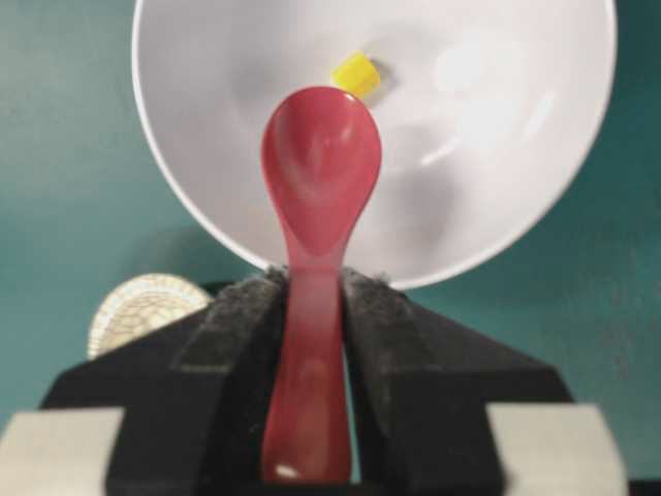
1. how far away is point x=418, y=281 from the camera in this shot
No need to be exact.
About 8 inches
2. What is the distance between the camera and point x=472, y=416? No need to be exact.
About 3 inches
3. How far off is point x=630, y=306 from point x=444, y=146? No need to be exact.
About 4 inches
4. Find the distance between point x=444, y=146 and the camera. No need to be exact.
About 10 inches
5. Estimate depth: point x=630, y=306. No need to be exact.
About 11 inches
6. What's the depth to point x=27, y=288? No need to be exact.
About 12 inches
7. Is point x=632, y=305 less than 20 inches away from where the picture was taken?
Yep
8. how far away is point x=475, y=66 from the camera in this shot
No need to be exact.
About 10 inches
